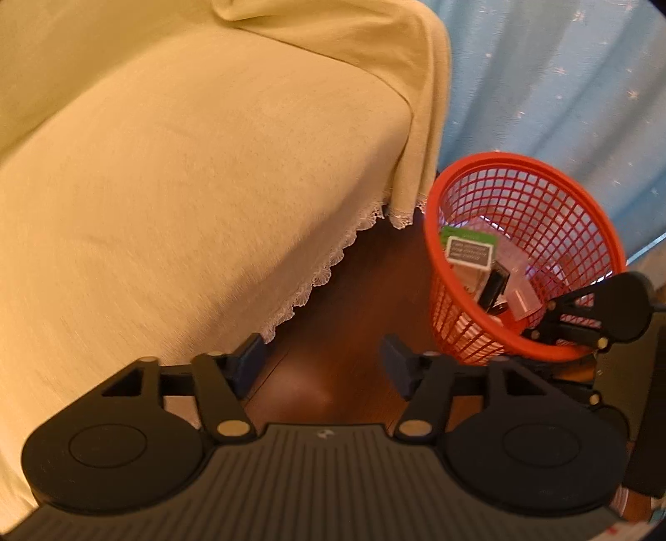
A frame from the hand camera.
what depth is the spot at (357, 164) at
approximately 40.2 centimetres
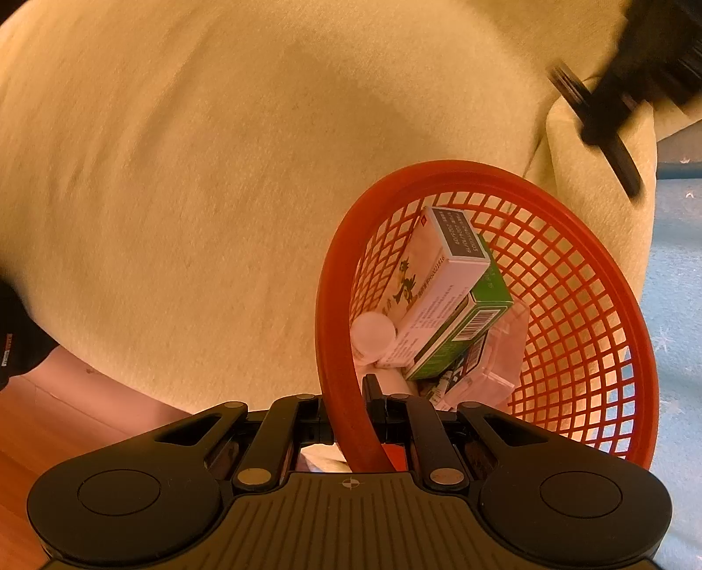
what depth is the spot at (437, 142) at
approximately 29.6 centimetres
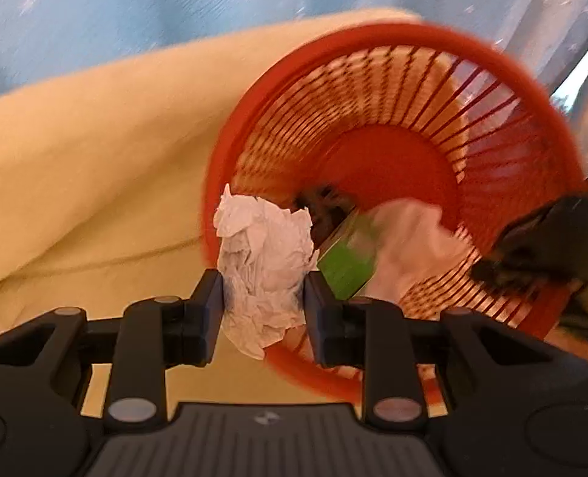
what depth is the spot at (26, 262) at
approximately 31.9 centimetres
